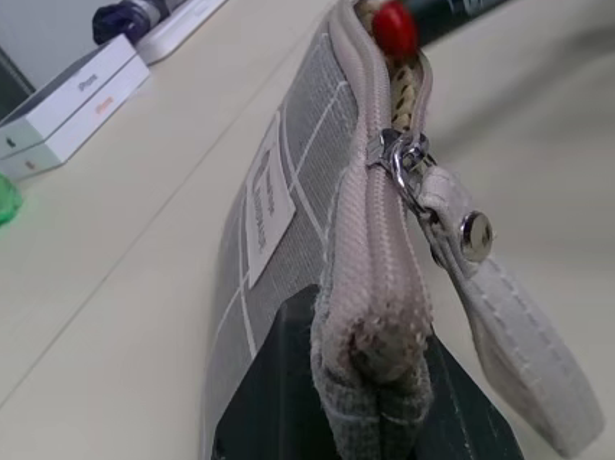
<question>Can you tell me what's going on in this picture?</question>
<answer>A grey fabric pouch with a zipper and wrist strap is held up close by dark gripper fingers above a pale surface, with phone boxes and other items in the background.</answer>
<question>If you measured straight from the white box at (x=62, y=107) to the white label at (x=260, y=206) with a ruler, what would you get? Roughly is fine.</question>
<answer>~18in.</answer>
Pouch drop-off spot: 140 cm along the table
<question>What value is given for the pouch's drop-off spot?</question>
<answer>140 cm</answer>
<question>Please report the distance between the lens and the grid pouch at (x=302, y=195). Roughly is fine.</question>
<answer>~5in.</answer>
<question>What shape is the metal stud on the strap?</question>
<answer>Round</answer>
